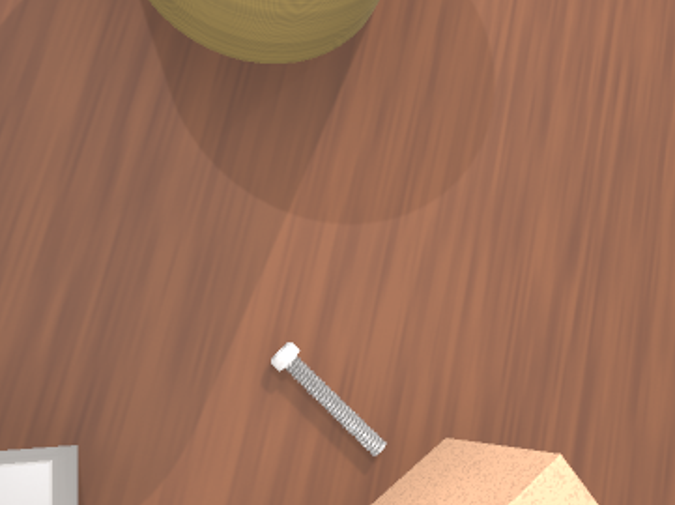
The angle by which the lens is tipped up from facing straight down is 22°.
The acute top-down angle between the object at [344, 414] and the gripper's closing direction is 42°.
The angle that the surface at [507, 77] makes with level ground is 0°.
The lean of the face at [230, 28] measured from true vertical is 0°.
